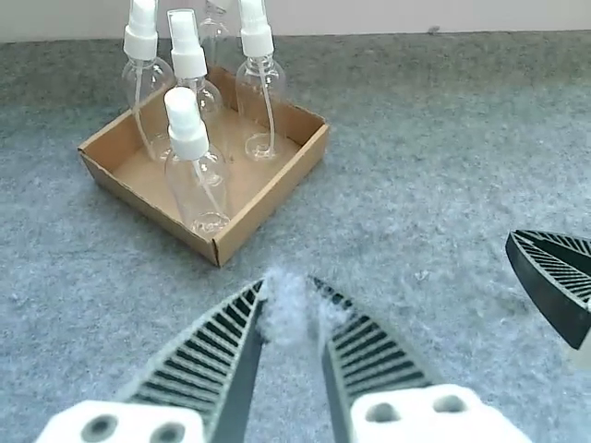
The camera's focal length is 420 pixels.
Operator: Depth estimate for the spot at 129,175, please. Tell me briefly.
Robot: Relative to the camera, the spot at 129,175 sits at a depth of 369mm.
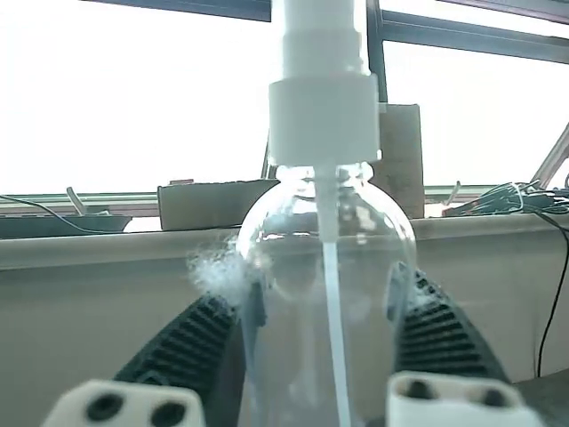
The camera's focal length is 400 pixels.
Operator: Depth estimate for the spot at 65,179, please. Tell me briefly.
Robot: Relative to the camera, the spot at 65,179 sits at a depth of 817mm.
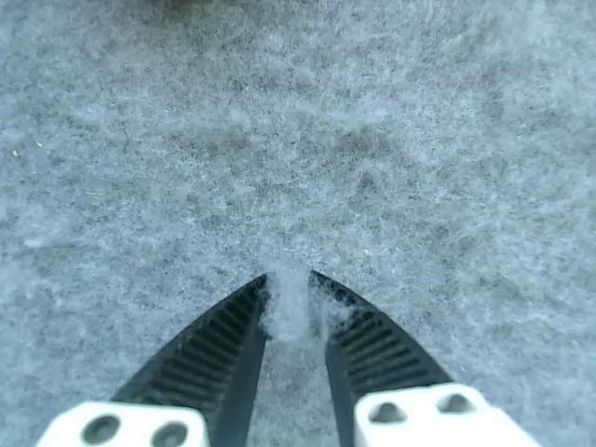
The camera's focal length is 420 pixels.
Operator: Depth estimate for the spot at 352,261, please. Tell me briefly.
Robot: Relative to the camera, the spot at 352,261 sits at a depth of 134mm.
